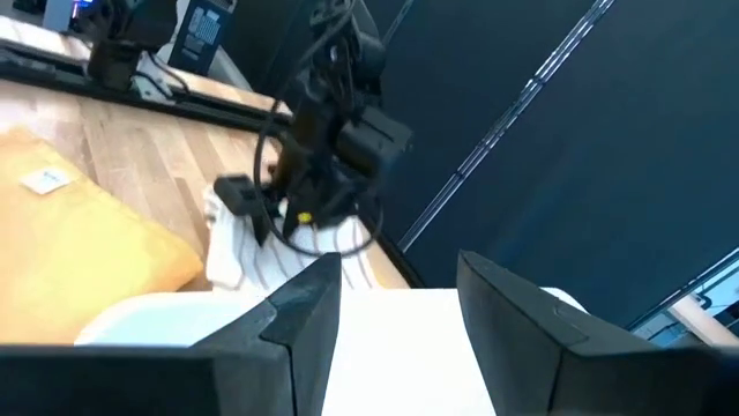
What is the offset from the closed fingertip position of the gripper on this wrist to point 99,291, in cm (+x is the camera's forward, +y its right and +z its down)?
(21.4, -24.5, 5.3)

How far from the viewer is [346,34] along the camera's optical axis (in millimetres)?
363

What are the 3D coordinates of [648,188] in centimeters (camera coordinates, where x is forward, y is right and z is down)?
(124.7, 94.6, -6.9)

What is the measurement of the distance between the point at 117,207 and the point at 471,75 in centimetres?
160.0

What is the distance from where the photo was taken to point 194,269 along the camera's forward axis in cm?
37.9

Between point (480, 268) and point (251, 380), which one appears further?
point (480, 268)

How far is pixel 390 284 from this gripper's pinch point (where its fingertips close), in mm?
497

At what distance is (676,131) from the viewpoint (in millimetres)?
1213

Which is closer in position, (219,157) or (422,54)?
(219,157)

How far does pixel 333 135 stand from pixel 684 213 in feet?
4.329

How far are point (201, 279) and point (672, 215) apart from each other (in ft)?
4.665

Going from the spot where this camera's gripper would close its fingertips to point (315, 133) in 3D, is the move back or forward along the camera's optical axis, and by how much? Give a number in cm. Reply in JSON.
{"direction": "forward", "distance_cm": 28.4}

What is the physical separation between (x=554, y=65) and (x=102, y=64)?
4.917 ft

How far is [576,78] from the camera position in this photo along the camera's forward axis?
1.408 m

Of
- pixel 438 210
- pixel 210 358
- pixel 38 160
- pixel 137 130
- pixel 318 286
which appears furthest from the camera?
pixel 438 210

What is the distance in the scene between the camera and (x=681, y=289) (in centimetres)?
118.3

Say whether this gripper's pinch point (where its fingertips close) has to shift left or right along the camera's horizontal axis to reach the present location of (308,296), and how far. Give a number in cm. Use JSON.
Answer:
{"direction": "left", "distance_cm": 2.2}

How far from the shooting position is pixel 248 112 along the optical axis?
76.1 cm

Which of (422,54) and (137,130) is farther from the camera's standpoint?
(422,54)

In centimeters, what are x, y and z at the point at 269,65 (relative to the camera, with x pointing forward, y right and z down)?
(280.0, -73.8, -108.3)

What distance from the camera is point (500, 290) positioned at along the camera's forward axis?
0.080m

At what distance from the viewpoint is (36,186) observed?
35.6 centimetres

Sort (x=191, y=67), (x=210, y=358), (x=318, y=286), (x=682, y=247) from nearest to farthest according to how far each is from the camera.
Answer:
(x=210, y=358) < (x=318, y=286) < (x=682, y=247) < (x=191, y=67)

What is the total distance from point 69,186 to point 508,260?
4.820 ft

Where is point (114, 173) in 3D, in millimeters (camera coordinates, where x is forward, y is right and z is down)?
(449, -306, -43)

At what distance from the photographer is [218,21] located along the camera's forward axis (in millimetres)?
2495

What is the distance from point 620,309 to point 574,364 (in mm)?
1504
